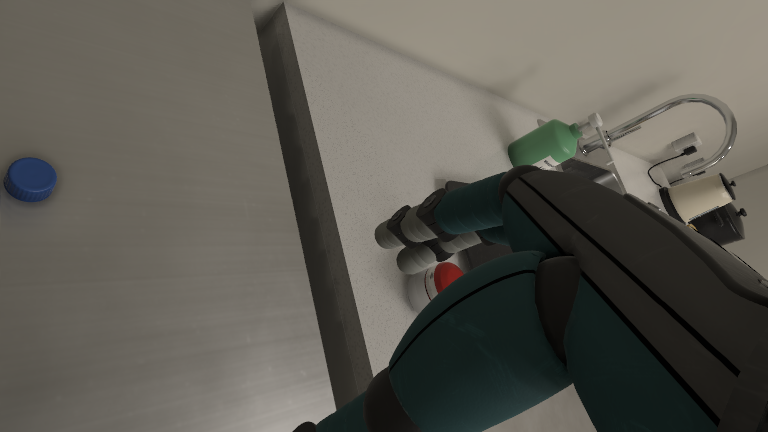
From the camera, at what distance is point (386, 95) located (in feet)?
2.486

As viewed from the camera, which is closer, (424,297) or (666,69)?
(424,297)

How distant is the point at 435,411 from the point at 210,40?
576mm

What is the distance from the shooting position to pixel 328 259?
57.3cm

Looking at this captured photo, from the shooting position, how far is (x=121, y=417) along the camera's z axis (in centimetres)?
34.4

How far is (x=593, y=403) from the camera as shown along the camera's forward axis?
0.062m

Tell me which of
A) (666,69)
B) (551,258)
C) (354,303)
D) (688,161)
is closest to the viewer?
(551,258)

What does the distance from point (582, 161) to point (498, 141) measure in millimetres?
495

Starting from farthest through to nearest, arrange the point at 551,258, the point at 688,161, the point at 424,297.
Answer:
the point at 688,161
the point at 424,297
the point at 551,258

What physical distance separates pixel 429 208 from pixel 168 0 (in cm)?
52.8

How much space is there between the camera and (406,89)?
0.811 m

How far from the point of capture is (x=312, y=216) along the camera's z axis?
1.962 feet

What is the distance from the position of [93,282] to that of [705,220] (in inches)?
100.57

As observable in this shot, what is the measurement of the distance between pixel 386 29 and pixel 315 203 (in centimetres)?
36.4

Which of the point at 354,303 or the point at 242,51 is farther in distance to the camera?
the point at 242,51

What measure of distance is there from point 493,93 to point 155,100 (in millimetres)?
803

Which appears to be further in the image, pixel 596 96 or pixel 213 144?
pixel 596 96

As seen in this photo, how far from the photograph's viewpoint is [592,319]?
65 mm

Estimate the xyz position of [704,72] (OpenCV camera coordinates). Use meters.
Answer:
(0.891, -0.399, 1.278)

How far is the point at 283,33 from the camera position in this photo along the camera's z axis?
663 mm

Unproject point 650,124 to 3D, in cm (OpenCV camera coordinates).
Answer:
(90.7, -31.1, 156.4)

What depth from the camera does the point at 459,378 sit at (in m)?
0.078

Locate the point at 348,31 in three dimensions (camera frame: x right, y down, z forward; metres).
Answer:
(-0.058, -0.303, 0.755)
